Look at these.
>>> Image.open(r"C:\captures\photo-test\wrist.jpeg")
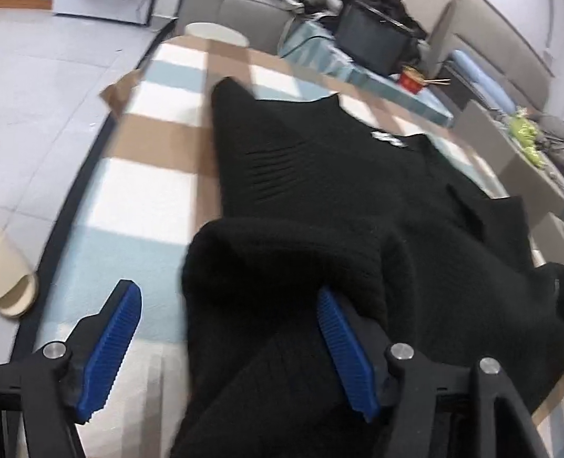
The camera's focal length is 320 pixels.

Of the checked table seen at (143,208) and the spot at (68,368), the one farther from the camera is the checked table seen at (143,208).
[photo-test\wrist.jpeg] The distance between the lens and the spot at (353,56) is 1208 mm.
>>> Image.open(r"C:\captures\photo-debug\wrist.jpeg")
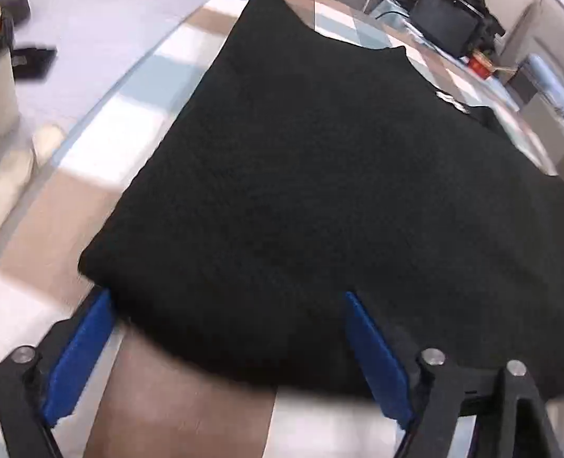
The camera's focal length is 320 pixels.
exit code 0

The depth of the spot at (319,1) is 449 mm.
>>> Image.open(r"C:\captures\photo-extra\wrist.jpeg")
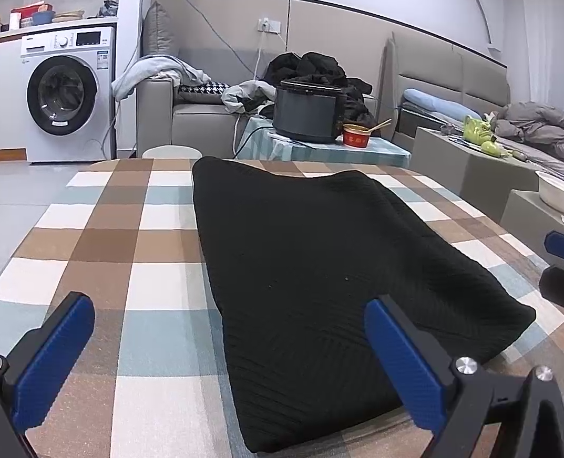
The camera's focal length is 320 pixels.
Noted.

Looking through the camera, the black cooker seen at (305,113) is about 1267 mm away.
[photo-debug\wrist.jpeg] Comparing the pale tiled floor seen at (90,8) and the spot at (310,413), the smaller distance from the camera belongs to the spot at (310,413).
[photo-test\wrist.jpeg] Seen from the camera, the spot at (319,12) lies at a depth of 1628 mm.
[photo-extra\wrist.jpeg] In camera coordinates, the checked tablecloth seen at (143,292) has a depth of 243 mm.
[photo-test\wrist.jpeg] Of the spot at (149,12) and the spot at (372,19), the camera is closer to the spot at (372,19).
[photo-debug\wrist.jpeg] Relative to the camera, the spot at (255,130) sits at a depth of 179 mm.
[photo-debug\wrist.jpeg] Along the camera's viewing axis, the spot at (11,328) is 89 mm out.
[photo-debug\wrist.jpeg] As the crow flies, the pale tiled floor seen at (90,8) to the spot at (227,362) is 2001 mm.
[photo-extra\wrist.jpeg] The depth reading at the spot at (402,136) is 3151 mm.
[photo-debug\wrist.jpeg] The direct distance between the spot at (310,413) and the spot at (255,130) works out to 148 mm.
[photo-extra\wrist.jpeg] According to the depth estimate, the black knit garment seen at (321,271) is 289 mm from the camera.
